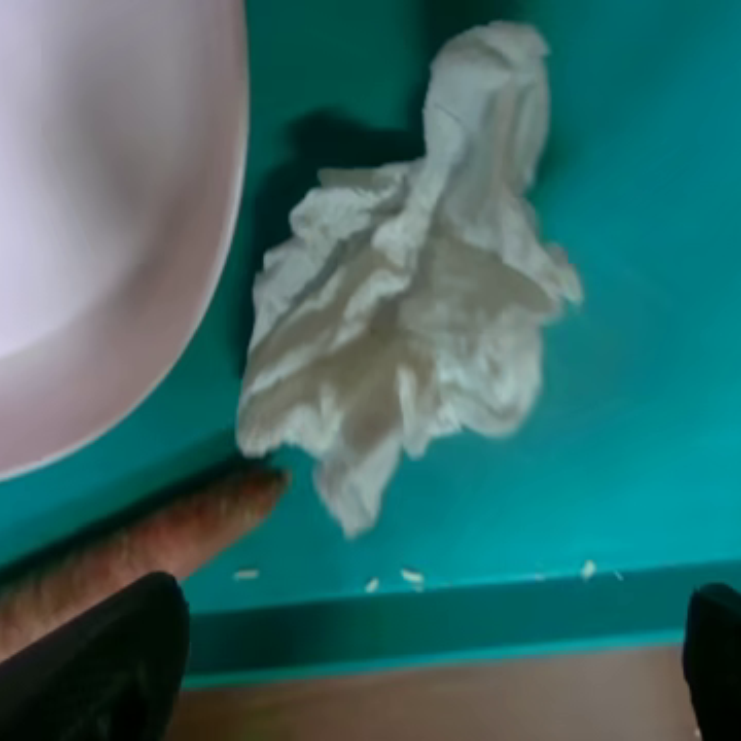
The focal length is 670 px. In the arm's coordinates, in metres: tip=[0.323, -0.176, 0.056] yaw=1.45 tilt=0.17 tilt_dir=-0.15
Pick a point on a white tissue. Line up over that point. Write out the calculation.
White tissue: at (410, 289)
Spot straight below the gripper: (435, 446)
Error right in the picture: about -0.004 m
Error up in the picture: about 0.029 m
Picture right, in the arm's axes = (cos(yaw), sin(yaw)) = (cos(1.45), sin(1.45)) = (0.121, 0.993)
Picture up, in the arm's axes = (-sin(yaw), cos(yaw)) = (-0.993, 0.121)
Move = error right * picture right + error up * picture up = -0.004 * (0.121, 0.993) + 0.029 * (-0.993, 0.121) = (-0.029, 0.000) m
Target = tip + move = (0.323, -0.176) + (-0.029, 0.000) = (0.294, -0.176) m
Distance to move = sqrt((-0.029)^2 + 0.000^2) = 0.029 m
Already lined up (within 0.02 m)? 0.029 >= 0.02, so no
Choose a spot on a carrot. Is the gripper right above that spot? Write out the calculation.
Carrot: at (186, 532)
Spot straight below the gripper: (435, 446)
Error right in the picture: about -0.058 m
Error up in the picture: about -0.038 m
Picture right, in the arm's axes = (cos(yaw), sin(yaw)) = (cos(1.45), sin(1.45)) = (0.121, 0.993)
Picture up, in the arm's axes = (-sin(yaw), cos(yaw)) = (-0.993, 0.121)
Move = error right * picture right + error up * picture up = -0.058 * (0.121, 0.993) + (-0.038) * (-0.993, 0.121) = (0.031, -0.062) m
Target = tip + move = (0.323, -0.176) + (0.031, -0.062) = (0.354, -0.238) m
Distance to move = sqrt(0.031^2 + (-0.062)^2) = 0.069 m
Lined up (within 0.02 m)? 0.069 >= 0.02, so no
